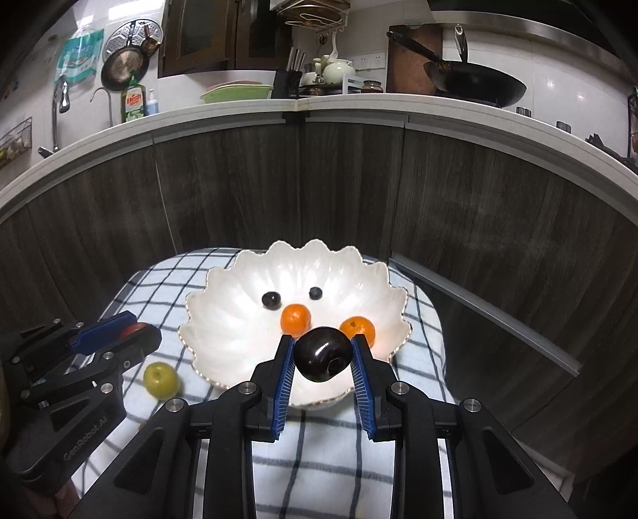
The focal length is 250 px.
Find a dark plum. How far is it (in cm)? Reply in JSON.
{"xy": [323, 353], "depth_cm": 10.5}
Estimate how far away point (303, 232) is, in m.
0.881
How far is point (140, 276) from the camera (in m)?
0.425
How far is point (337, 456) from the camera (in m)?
0.194
